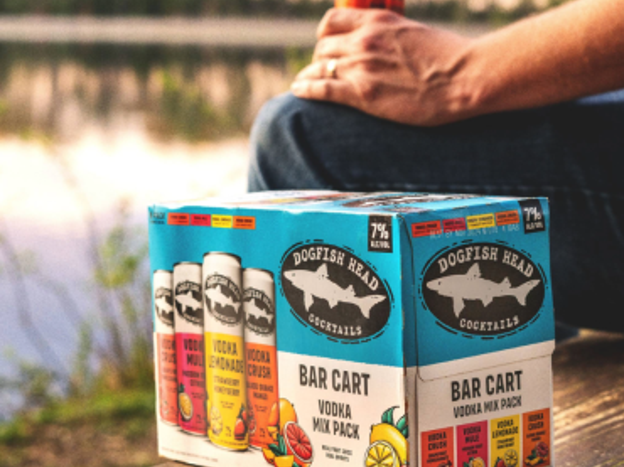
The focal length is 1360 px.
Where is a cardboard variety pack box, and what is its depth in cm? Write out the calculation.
Position in the image: (356, 341)
Edges: (154, 314), (548, 365)
Span in pixels = sqrt((548 - 154)**2 + (365 - 314)**2) = 397 px
Physical span ~ 27.0 cm
Depth = focal length * physical span / span in pixels = 1360 * 27.0 / 397 = 92.5 cm
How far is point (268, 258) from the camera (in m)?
0.94
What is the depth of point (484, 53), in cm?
120.6
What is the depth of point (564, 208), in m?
1.25
